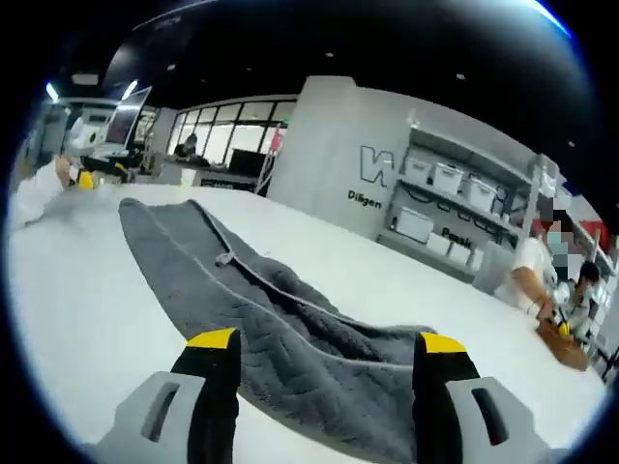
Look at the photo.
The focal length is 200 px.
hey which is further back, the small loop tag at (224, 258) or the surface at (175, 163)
The surface at (175, 163)
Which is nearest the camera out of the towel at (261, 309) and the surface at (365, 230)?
The towel at (261, 309)
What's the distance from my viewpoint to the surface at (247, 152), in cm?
362.4 cm
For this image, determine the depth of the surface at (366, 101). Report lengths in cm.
233.8 cm
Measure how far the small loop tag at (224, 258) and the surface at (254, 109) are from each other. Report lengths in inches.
180.7 in
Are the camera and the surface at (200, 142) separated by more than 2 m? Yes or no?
Yes
